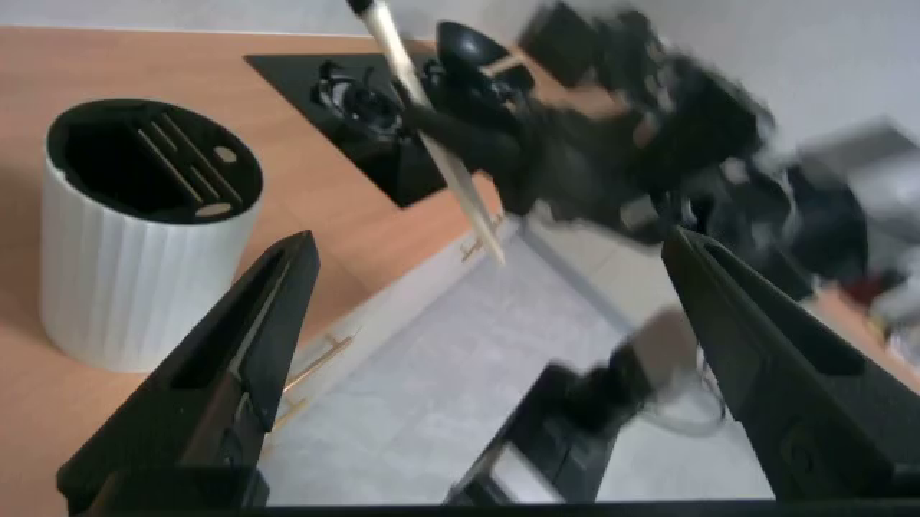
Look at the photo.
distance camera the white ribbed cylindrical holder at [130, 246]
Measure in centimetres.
30.4 cm
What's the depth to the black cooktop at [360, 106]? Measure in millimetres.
943 mm
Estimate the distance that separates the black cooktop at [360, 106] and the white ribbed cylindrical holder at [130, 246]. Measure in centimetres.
70.9 cm
